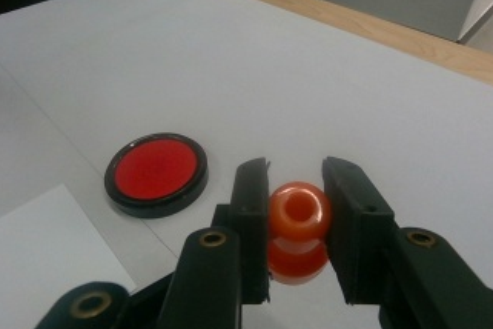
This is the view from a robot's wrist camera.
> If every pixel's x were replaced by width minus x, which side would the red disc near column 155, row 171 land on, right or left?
right
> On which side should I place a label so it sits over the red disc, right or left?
left
